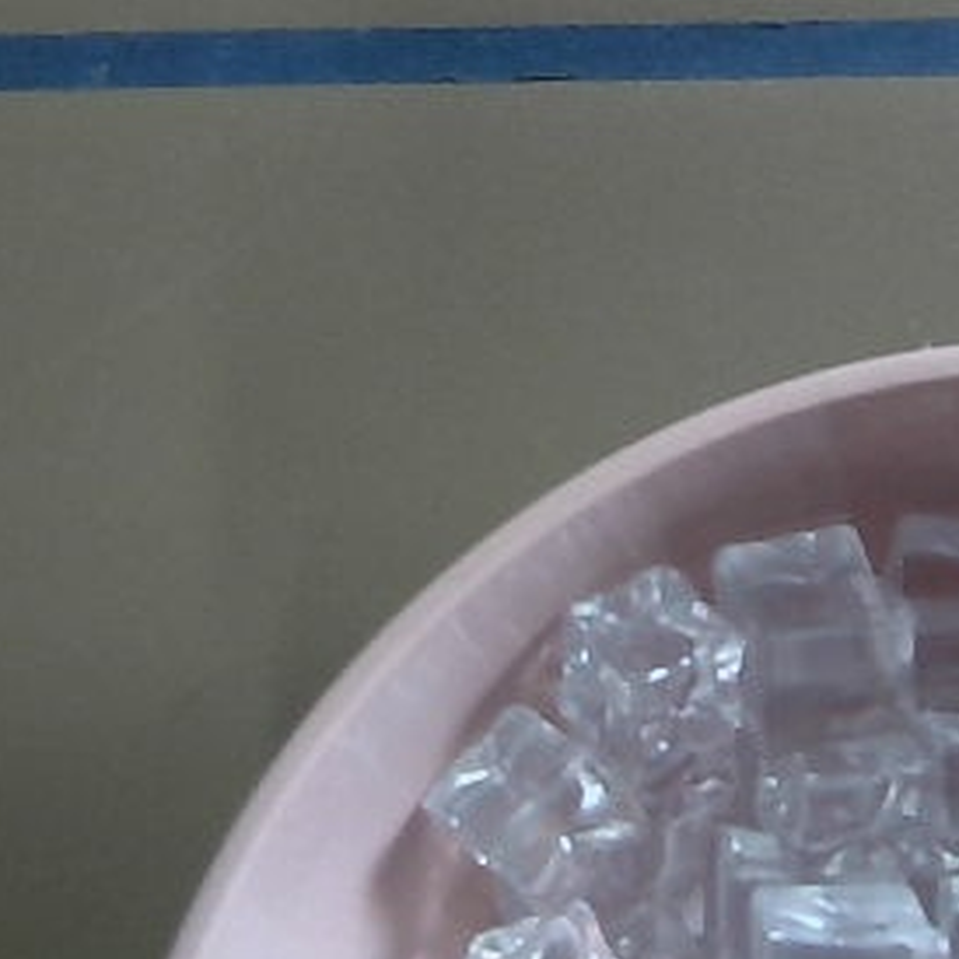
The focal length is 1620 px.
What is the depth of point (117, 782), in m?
0.27
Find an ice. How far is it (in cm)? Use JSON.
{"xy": [523, 796], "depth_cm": 21.5}
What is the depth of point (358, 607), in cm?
27.2
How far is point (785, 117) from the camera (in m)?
0.28
